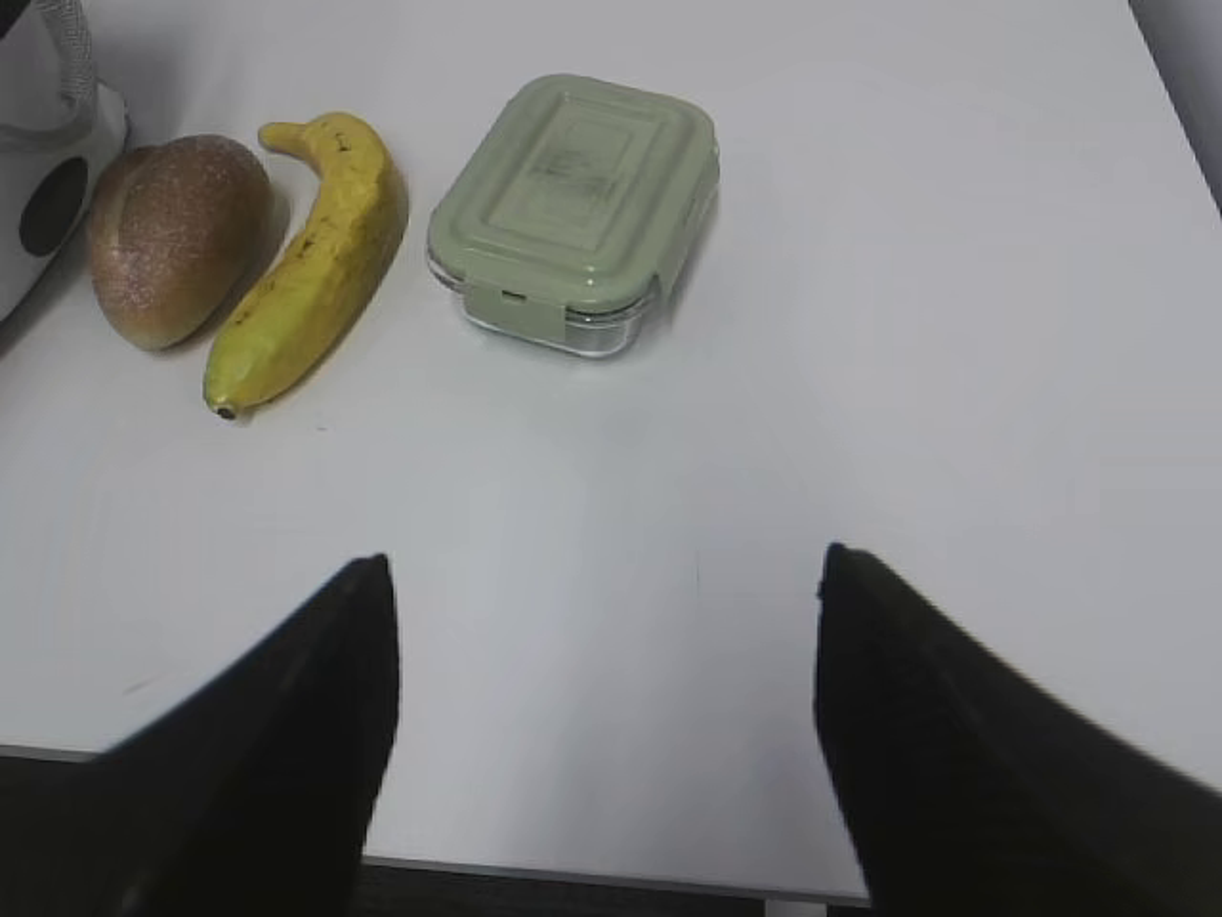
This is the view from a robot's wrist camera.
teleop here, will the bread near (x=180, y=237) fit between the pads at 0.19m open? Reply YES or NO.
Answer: YES
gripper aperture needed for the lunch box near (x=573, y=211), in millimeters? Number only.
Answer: 111
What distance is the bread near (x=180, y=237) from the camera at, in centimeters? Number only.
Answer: 40.1
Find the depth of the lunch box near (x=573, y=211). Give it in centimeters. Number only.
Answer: 40.5
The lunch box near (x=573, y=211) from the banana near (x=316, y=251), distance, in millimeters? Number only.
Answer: 118
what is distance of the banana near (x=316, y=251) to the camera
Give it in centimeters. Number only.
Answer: 42.0
